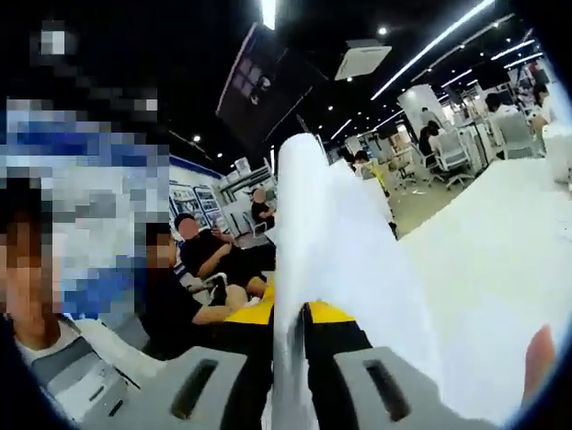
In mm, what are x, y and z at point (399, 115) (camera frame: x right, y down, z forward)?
(3480, -3072, 4637)

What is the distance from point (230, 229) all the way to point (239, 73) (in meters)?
3.97

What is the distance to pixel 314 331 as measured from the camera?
76 mm

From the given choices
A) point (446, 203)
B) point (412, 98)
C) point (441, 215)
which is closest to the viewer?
point (441, 215)

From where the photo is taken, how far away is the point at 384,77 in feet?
11.06

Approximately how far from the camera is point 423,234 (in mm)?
444

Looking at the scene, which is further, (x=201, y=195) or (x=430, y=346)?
(x=201, y=195)

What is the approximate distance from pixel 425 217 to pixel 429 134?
1470 millimetres

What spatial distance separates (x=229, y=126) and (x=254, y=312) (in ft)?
3.32

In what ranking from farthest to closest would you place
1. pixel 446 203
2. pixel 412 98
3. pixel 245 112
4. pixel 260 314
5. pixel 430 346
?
pixel 412 98 > pixel 446 203 > pixel 245 112 > pixel 430 346 > pixel 260 314

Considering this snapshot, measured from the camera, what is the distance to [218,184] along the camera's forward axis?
181.04 inches

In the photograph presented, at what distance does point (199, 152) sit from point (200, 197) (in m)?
1.17

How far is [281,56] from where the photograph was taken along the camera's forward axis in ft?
1.54

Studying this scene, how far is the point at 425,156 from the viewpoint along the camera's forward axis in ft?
8.89

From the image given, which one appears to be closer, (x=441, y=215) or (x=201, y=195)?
(x=441, y=215)

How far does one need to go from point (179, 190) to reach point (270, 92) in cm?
263.7

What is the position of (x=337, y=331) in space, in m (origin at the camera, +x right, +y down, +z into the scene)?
(0.024, 0.054, 0.077)

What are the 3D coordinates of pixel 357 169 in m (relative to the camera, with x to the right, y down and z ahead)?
(1.007, -0.640, 2.563)

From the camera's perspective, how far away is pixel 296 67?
0.48 metres

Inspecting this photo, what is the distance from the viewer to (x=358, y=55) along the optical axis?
2.07 metres

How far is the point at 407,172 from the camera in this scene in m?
3.85

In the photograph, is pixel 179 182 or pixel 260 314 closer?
pixel 260 314

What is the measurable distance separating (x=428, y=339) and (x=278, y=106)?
782 mm
